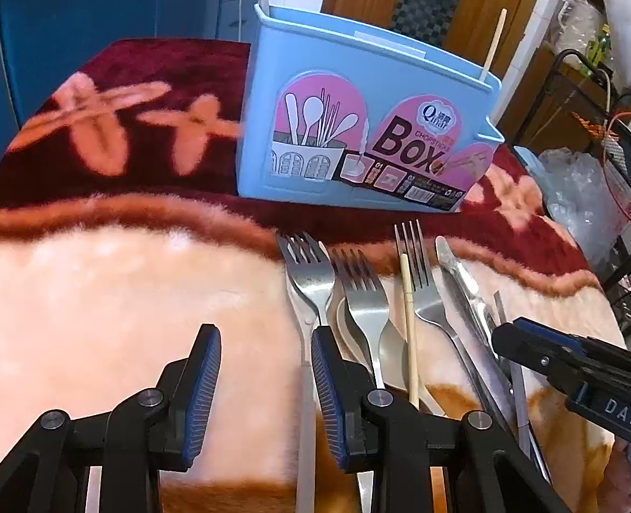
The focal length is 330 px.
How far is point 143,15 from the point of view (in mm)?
604

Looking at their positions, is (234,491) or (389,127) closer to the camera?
(234,491)

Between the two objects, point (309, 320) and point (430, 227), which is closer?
point (309, 320)

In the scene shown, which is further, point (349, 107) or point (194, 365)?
point (349, 107)

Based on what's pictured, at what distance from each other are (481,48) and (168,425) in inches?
63.18

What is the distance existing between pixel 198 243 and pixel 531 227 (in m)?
0.314

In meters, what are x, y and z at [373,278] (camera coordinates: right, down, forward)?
(0.032, 0.012, 0.183)

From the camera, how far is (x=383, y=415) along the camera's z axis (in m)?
0.073

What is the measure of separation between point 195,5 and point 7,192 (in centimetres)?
100.0

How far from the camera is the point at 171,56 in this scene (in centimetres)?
32.2

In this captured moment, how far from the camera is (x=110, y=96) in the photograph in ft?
0.799

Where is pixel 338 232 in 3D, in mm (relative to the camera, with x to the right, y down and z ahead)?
(15, -15, 209)

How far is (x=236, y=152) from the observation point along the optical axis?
235 millimetres

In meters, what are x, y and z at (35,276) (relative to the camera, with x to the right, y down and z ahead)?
(-0.146, 0.012, 0.131)

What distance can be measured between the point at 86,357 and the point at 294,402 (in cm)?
9.7

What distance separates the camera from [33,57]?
0.363 meters

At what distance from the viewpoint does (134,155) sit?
0.206 metres

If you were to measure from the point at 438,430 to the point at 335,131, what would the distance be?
0.521ft

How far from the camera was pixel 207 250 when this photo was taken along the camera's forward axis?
17.3 cm

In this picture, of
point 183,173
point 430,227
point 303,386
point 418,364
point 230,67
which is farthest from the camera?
point 230,67

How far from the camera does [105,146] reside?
20.3 cm

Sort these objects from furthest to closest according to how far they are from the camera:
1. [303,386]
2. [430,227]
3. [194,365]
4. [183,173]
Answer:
[430,227] → [183,173] → [303,386] → [194,365]

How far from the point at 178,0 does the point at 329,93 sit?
933mm
